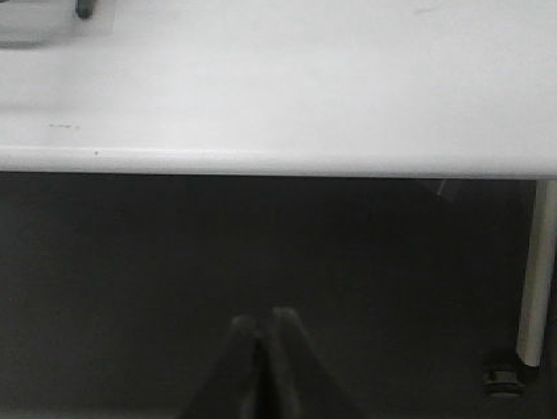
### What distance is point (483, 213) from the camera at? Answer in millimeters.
1242 mm

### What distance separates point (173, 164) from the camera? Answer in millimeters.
424 mm

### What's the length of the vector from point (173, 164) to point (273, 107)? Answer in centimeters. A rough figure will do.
8 cm

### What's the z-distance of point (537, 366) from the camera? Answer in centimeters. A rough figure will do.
109 cm

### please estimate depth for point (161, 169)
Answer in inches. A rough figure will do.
17 in

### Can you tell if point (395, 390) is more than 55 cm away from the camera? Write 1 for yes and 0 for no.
1

